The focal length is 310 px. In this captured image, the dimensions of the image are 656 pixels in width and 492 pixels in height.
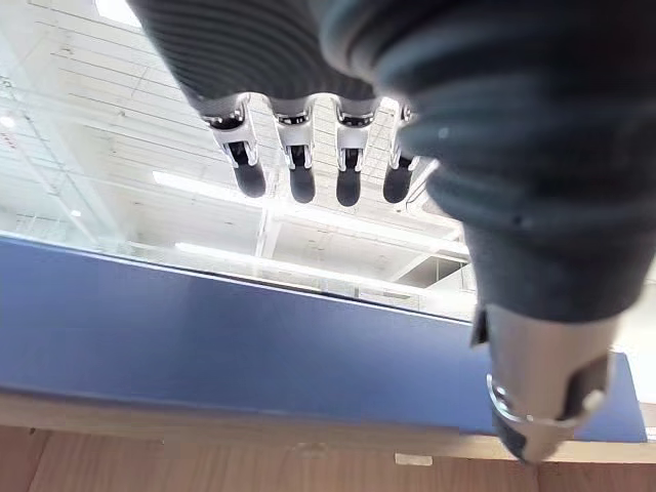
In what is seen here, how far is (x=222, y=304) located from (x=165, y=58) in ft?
0.23

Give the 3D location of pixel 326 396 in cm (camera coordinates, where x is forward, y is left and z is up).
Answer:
(10.4, 0.4, -4.7)

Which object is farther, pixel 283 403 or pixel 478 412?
pixel 478 412

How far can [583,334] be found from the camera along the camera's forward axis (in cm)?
4.7

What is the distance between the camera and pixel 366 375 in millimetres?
110

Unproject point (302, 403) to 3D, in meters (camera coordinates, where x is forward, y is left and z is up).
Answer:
(0.101, 0.011, -0.047)

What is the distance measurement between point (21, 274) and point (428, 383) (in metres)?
0.14

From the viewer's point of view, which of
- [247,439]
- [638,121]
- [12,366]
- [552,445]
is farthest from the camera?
[247,439]

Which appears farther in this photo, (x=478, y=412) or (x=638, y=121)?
(x=478, y=412)

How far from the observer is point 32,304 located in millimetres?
89

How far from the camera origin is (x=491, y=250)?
46 mm

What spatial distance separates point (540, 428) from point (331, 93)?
0.08m

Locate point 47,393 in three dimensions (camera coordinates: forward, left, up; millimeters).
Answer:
(83, 78, -37)

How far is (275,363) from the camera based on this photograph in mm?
103

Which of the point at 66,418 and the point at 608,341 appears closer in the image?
the point at 608,341

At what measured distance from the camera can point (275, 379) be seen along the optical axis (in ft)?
0.33

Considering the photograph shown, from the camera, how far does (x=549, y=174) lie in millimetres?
37

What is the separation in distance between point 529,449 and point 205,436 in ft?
0.32

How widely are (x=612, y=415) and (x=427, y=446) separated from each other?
89 millimetres

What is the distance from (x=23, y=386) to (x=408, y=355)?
116 mm

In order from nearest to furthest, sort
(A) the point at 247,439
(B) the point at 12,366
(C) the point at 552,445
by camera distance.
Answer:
(C) the point at 552,445, (B) the point at 12,366, (A) the point at 247,439

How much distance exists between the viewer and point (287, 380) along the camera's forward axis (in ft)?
0.34

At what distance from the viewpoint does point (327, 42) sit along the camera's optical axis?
0.05m
